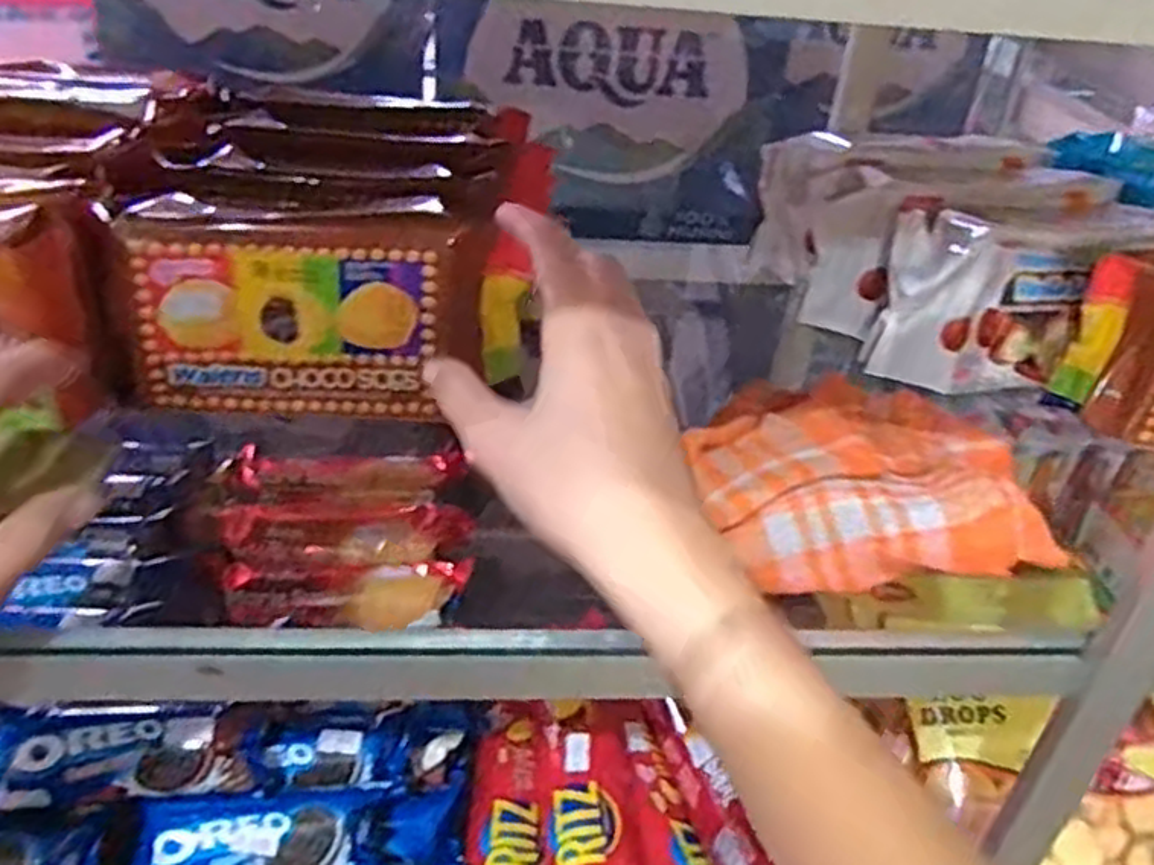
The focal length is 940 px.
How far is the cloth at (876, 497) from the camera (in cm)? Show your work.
Endpoints: (701, 500), (1014, 462)
True size ≈ 13.1 cm
Size in pixels = sqrt((1014 - 701)^2 + (500 - 462)^2) = 315 px
Distance from the camera = focal length * true size / size in pixels = 940 * 13.1 / 315 = 39.1 cm
